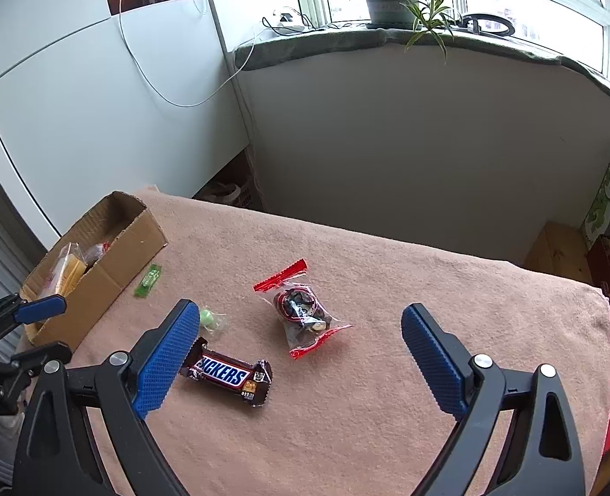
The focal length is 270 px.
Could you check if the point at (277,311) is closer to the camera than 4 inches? no
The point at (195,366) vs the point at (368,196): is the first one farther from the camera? no
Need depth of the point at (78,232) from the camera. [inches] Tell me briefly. About 13.0 inches.
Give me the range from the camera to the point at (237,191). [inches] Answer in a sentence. It's 32.7 inches away.
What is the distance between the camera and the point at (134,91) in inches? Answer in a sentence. Its depth is about 16.0 inches.
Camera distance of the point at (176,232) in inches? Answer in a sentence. The depth is 13.9 inches.
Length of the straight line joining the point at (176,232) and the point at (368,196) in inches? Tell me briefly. About 22.2 inches, straight-line.
